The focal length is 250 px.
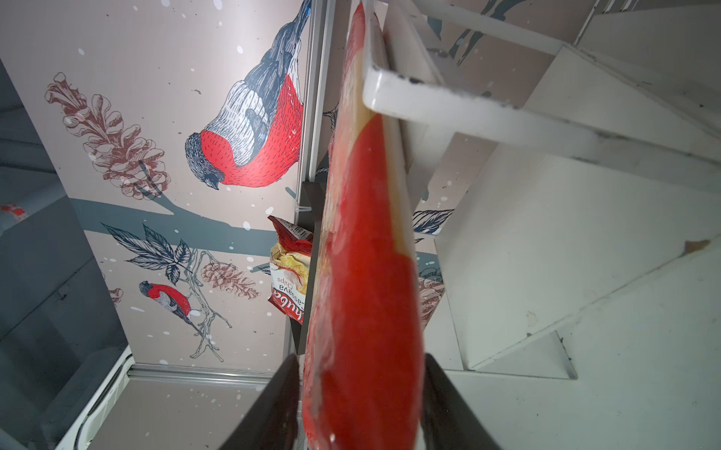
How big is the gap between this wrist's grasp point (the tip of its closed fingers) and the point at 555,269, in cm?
21.2

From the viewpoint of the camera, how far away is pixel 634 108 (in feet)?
0.579

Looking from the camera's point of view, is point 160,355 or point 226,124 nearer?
point 226,124

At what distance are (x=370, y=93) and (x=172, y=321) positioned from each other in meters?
0.987

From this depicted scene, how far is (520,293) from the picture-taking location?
0.823 feet

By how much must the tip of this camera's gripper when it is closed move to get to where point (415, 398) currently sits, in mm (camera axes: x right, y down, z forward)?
(15, -9, -31)

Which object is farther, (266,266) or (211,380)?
(211,380)

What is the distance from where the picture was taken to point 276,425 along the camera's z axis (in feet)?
0.224

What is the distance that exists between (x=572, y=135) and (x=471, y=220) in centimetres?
27.4

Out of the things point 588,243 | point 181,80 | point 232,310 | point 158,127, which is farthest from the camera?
point 232,310

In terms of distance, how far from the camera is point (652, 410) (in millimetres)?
264

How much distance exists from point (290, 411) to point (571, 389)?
43.8cm

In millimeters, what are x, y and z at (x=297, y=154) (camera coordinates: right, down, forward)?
(-130, -132, 535)

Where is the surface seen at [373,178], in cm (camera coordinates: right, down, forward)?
(0.5, -1.4, 8.6)

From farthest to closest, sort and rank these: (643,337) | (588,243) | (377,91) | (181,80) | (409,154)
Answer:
(181,80), (643,337), (588,243), (409,154), (377,91)

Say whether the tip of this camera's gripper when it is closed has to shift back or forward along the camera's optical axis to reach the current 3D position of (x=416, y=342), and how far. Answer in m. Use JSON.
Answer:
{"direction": "back", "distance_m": 0.027}

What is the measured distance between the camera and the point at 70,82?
1.481 feet

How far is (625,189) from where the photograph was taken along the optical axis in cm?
17.5

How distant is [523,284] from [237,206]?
57.7cm

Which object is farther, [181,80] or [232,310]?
[232,310]

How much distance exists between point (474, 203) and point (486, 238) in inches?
2.14

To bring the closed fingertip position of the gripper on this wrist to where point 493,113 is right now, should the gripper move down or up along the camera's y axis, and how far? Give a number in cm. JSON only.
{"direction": "up", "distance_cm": 8.4}

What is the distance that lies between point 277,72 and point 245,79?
61mm

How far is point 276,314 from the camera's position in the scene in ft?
2.622

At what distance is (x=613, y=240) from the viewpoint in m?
0.178

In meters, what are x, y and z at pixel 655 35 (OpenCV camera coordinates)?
(0.361, -0.212, 0.308)

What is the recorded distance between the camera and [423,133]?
0.312 ft
